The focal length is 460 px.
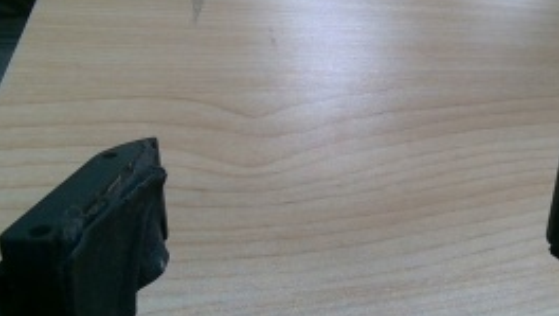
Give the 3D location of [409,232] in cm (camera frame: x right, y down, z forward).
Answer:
(4.2, 2.4, 14.4)

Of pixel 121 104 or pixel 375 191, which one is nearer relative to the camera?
pixel 375 191

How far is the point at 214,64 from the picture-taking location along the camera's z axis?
0.197 m

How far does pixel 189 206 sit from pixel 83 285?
7.8 cm

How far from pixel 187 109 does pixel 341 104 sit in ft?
0.199

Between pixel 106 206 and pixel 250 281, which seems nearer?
pixel 106 206

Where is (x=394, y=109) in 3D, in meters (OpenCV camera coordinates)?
(0.048, -0.020, 0.186)

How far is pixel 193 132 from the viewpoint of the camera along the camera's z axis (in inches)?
6.61

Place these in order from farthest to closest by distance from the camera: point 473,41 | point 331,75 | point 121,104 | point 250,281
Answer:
point 473,41 → point 331,75 → point 121,104 → point 250,281

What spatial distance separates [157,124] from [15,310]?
0.108 metres

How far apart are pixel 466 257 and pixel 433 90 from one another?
0.277ft

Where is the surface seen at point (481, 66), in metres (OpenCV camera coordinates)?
(0.097, -0.044, 0.213)

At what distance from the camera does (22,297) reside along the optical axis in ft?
0.217

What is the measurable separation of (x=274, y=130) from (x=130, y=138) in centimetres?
5.1

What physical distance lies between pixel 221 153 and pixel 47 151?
57mm

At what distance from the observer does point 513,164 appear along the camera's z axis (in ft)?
0.555

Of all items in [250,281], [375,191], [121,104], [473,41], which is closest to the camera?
[250,281]

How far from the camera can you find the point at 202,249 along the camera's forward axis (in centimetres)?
13.5

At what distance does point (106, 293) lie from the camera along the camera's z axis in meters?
0.075

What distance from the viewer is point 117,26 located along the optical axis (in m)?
0.210

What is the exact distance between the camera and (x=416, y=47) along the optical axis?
21.9 centimetres

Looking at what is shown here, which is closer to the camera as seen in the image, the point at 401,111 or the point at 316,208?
the point at 316,208

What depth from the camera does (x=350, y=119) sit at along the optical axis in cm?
17.9
